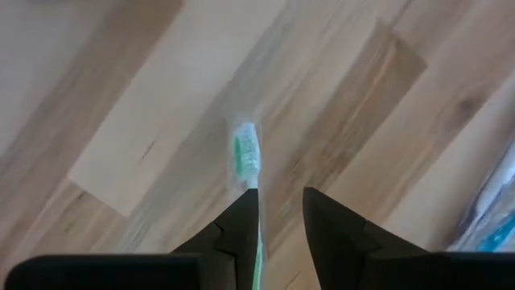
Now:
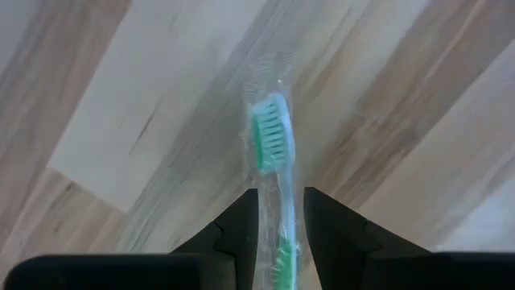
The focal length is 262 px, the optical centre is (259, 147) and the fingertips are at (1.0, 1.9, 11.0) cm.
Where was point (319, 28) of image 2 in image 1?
[282, 78]
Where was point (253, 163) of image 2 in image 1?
[234, 175]
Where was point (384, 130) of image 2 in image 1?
[323, 155]
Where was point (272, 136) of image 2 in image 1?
[248, 153]
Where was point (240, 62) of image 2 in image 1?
[224, 100]
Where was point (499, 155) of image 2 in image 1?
[404, 171]
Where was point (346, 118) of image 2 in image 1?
[297, 146]
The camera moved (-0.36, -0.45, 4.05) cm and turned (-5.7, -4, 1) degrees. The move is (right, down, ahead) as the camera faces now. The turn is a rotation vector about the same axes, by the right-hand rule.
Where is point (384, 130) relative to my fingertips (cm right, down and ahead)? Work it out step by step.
Match in image 1: (323, 155)
Lens distortion: small
Without the rotation = (323, 155) rotated by (5.7, 4, -1) degrees = (343, 127)
Disparity in x = 343 − 384 = -41 px
Pixels from centre = 343 − 259 = 84 px
Depth = (focal length × move right − pixels from centre × move ahead) / disparity = (262 × (-0.36) − 84 × 4.05) / (-41) = (-94.32 − 340.2) / (-41) = -434.52 / (-41) = 10.6 cm
Right of the camera = (x − centre x) × depth / focal length = (384 − 259) × 10.6 / 262 = 5.1 cm
Down from the camera = (y − centre y) × depth / focal length = (130 − 147) × 10.6 / 262 = -0.7 cm
From the fingertips = (right, down, depth) − fingertips = (5.1, -0.7, 10.6) − (1.0, 1.9, 11.0) = (4.1, -2.6, -0.4) cm
Would the fingertips close on that exact spot? no
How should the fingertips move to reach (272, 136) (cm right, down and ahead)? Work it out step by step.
Match in image 1: (248, 153)
Lens distortion: small, but the shift is too small to rely on once the turn is undone
Depth ≈ 11.0 cm
Right of the camera = (x − centre x) × depth / focal length = (272 − 259) × 11.0 / 262 = 0.5 cm
Down from the camera = (y − centre y) × depth / focal length = (136 − 147) × 11.0 / 262 = -0.5 cm
From the fingertips = (right, down, depth) − fingertips = (0.5, -0.5, 11.0) − (1.0, 1.9, 11.0) = (-0.5, -2.4, 0.0) cm
Would the fingertips close on that exact spot? no
